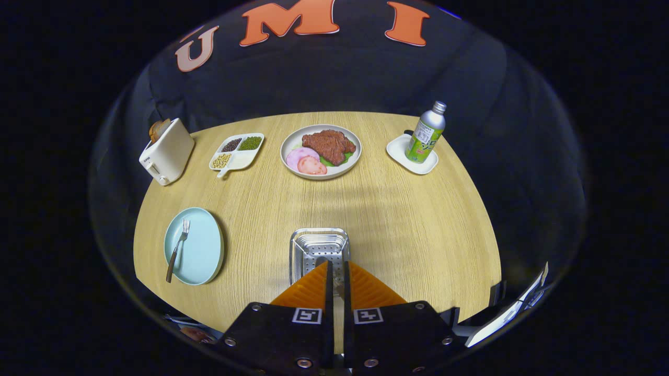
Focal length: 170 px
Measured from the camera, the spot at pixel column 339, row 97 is 57.6 centimeters away.
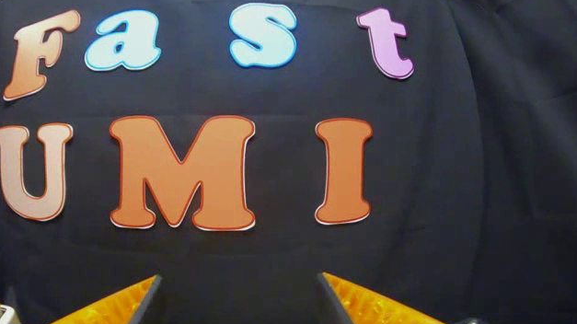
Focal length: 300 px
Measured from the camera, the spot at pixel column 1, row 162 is 59.2 centimeters away.
